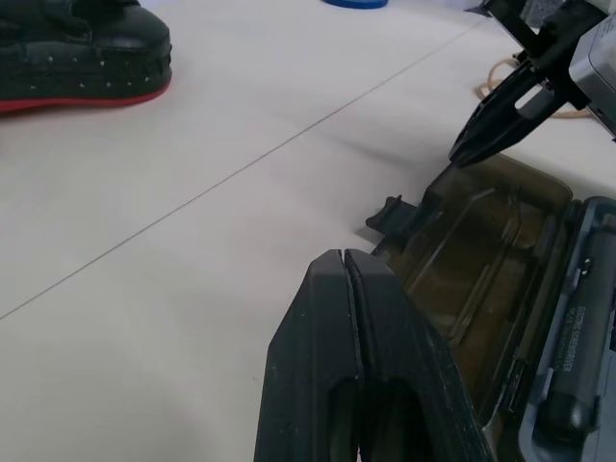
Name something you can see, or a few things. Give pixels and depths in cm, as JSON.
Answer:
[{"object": "lid", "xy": [482, 242], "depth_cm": 22.4}]

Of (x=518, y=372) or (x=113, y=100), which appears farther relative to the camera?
(x=113, y=100)

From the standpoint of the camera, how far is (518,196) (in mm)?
252

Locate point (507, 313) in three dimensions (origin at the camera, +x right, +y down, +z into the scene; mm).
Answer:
(100, 41, 190)

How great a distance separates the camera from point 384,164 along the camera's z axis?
0.269m

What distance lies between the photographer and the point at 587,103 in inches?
7.97

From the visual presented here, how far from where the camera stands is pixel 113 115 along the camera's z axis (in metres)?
0.307

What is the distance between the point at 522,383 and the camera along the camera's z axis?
161 mm

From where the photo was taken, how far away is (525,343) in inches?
6.89

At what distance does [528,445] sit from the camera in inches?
5.59

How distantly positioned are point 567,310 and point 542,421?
0.062 metres

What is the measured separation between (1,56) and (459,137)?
313mm

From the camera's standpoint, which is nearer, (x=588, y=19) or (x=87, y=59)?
(x=588, y=19)

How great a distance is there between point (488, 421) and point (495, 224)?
12.3 cm

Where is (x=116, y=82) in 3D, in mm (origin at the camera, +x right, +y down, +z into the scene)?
(-149, -116, 292)

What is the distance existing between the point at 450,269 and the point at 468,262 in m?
0.013

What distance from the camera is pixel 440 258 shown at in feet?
0.697

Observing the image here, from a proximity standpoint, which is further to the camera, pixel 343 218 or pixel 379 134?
pixel 379 134
